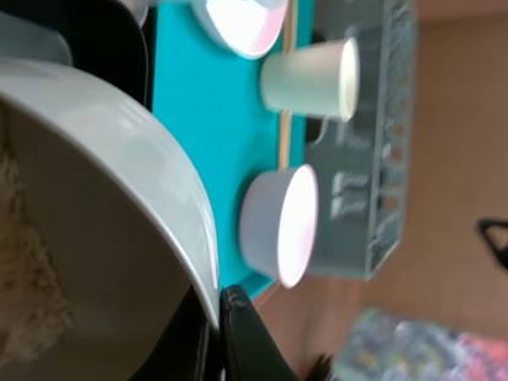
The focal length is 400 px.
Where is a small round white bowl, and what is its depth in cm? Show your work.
Position in the image: (278, 228)
Edges: (270, 276), (285, 170)
Apparent span = sqrt((285 - 270)^2 + (276 - 170)^2) = 107 px
Actual span: about 10.1 cm
Depth = focal length * actual span / apparent span = 400 * 10.1 / 107 = 37.8 cm
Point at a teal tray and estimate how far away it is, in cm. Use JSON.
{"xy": [208, 109], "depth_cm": 31.8}
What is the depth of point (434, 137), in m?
1.021
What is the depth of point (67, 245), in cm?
14.1
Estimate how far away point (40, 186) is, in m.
0.135
